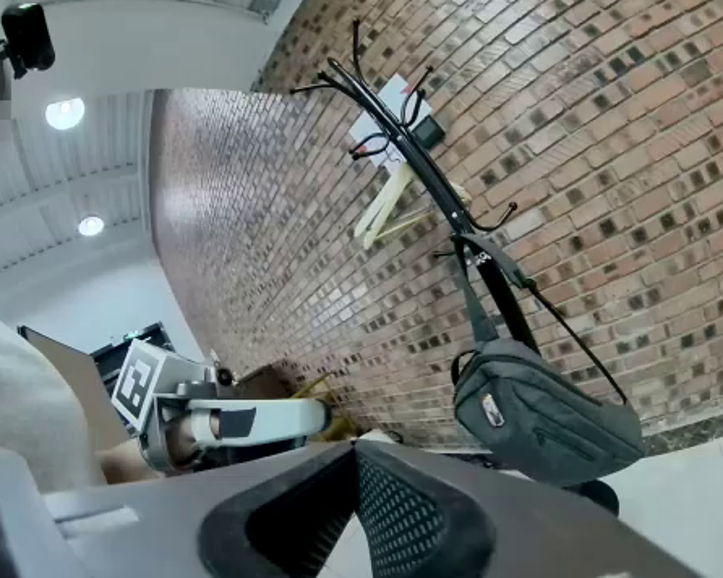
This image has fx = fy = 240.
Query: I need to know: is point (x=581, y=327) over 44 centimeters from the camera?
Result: yes
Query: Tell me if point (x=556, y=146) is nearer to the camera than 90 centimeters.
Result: yes
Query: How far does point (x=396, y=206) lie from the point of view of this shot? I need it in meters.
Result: It's 0.931 meters away.
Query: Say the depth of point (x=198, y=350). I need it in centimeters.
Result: Depth: 469.9 centimeters.
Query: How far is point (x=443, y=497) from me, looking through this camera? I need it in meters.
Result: Roughly 0.054 meters.
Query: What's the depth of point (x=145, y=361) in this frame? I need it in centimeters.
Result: 15.5 centimeters or so.
